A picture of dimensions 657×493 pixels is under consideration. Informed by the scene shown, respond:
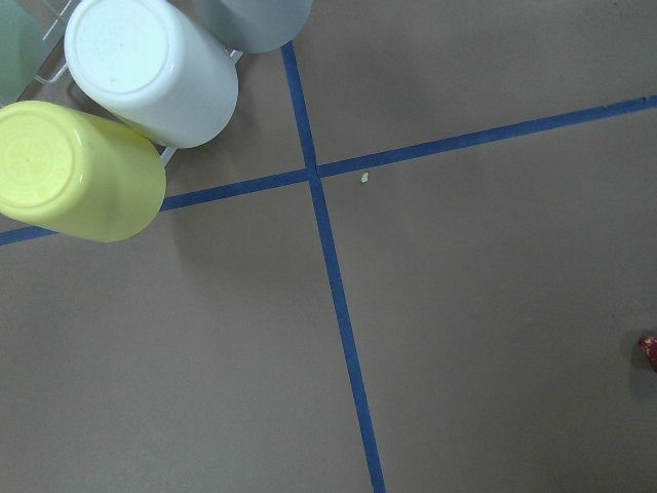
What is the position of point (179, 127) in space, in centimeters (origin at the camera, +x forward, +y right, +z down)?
(26.6, -8.3, -6.8)

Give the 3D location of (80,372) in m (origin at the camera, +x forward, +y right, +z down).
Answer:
(0.381, -0.198, 0.098)

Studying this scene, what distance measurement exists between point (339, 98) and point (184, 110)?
0.156 meters

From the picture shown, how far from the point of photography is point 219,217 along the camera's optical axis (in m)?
0.378

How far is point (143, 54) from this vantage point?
0.723 ft

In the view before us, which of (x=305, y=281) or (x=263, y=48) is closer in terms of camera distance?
(x=263, y=48)

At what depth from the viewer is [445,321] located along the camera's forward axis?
0.376 meters

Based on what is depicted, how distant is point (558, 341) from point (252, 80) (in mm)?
317

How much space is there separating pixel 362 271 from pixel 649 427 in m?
0.257

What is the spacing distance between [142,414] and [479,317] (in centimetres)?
27.8

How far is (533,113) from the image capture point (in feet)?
1.226

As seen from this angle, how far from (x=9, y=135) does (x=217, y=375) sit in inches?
9.01

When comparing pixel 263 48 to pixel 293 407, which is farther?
pixel 293 407

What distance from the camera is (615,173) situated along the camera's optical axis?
1.223ft

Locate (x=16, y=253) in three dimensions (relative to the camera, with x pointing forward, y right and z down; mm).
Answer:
(381, -250, 3)

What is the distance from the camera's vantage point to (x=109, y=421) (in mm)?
381

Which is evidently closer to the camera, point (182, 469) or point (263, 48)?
point (263, 48)

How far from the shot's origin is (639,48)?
37.2cm

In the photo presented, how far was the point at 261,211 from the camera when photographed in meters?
0.378

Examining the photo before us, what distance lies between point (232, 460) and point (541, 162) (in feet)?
1.111

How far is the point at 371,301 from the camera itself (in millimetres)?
377
